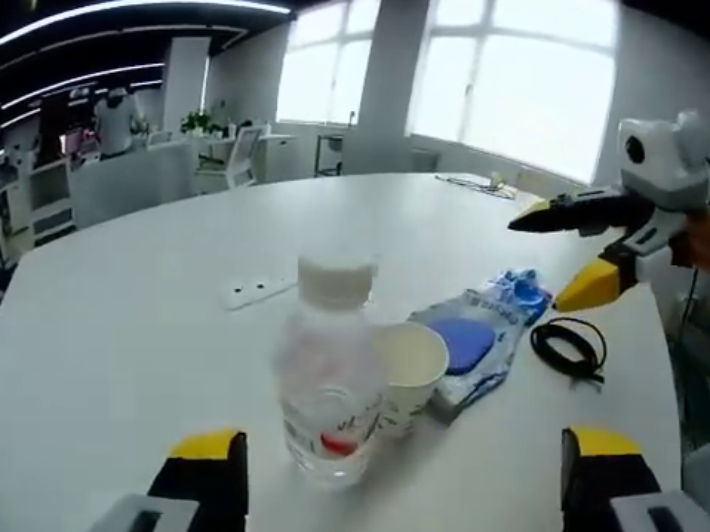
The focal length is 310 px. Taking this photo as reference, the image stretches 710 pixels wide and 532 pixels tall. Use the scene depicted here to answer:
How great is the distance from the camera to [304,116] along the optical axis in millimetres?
3824

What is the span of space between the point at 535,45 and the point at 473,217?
2.13 meters

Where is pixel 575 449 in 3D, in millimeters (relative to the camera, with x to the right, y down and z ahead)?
(70, 59, 69)

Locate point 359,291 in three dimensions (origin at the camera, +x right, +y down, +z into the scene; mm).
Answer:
(2, 10, 125)

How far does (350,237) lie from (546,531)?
570 mm

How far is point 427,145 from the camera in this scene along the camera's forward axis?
2670 mm

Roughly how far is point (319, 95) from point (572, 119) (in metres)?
2.94

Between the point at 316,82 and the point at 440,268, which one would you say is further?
the point at 316,82

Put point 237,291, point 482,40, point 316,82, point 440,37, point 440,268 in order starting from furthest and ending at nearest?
point 316,82, point 440,37, point 482,40, point 440,268, point 237,291

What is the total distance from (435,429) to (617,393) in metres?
0.26

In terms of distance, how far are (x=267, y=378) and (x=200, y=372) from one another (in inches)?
2.87

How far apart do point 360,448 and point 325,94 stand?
13.298 ft

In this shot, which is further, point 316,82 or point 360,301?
point 316,82

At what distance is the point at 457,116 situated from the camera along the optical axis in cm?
244.3

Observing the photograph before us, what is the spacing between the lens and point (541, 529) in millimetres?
140

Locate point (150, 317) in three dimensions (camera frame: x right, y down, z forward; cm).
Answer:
(-27.2, 5.8, 34.2)

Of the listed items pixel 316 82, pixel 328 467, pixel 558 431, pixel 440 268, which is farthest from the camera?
pixel 316 82

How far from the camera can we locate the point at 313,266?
12.0 cm

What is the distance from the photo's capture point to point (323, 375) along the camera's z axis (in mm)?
133

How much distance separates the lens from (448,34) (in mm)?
2235

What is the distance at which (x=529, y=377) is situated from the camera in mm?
303

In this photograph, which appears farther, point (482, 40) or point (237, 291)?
point (482, 40)

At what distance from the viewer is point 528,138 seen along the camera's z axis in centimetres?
206.0
